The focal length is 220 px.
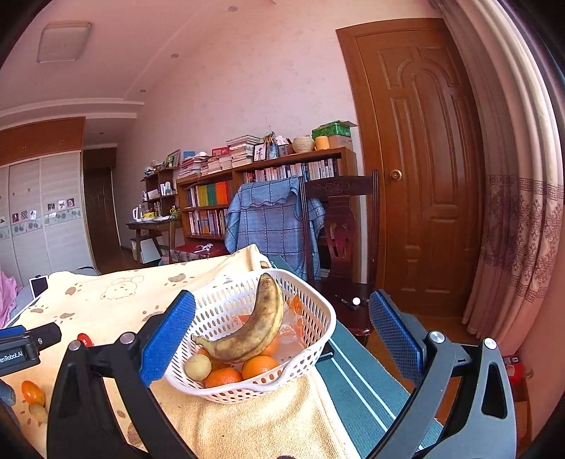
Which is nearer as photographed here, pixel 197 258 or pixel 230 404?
pixel 230 404

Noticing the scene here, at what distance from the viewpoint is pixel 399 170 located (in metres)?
1.147

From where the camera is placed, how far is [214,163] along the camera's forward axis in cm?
162.7

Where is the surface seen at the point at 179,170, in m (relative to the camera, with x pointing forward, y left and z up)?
(2.342, 1.210, 0.729)

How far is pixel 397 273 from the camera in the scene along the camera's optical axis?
4.193 ft

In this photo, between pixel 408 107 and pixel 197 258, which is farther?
pixel 197 258

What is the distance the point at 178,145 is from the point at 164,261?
1.412m

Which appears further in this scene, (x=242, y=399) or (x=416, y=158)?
(x=416, y=158)

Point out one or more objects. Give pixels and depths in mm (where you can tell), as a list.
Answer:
- orange fruit [33, 392]
- basket [318, 328]: 208 mm
- banana [256, 327]: 188 mm
- tomato [85, 339]

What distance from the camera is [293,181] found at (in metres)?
1.116

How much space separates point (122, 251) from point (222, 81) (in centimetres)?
415.9

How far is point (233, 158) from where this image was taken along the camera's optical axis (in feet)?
4.930

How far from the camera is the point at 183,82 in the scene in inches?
80.82

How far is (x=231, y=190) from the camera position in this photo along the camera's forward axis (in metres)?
1.697

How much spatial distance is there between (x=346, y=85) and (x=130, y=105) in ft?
11.955

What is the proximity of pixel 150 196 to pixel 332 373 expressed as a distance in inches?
121.90

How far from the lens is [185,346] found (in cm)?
20.7

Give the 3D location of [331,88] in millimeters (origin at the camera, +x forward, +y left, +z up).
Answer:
(1238, -351, 984)
